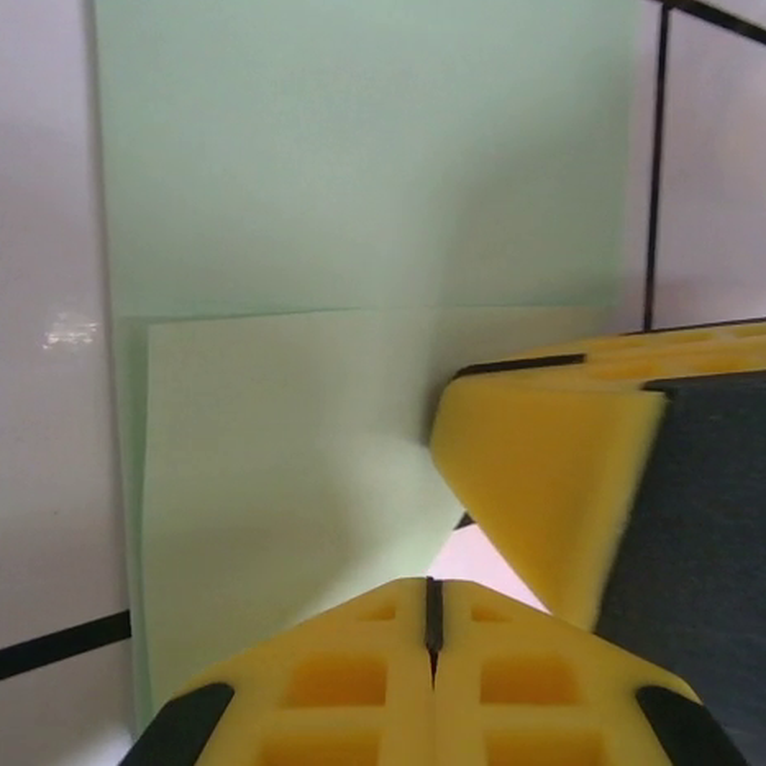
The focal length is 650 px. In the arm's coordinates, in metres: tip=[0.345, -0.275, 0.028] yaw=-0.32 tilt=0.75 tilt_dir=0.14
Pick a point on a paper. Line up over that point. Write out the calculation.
Paper: at (294, 494)
Where the gripper would land: (365, 569)
Gap right in the picture ~ -0.013 m
Gap up in the picture ~ 0.016 m
Picture right, in the arm's axes = (cos(yaw), sin(yaw)) = (cos(-0.32), sin(-0.32)) = (0.949, -0.315)
Picture up, in the arm's axes = (-sin(yaw), cos(yaw)) = (0.315, 0.949)
Move = gap right * picture right + gap up * picture up = -0.013 * (0.949, -0.315) + 0.016 * (0.315, 0.949) = (-0.007, 0.019) m
Goal = tip + move = (0.345, -0.275) + (-0.007, 0.019) = (0.338, -0.256) m
Distance to move = sqrt((-0.007)**2 + 0.019**2) = 0.02025 m
Lined up before the move (within 0.02 m)? 0.02025 >= 0.02, so no
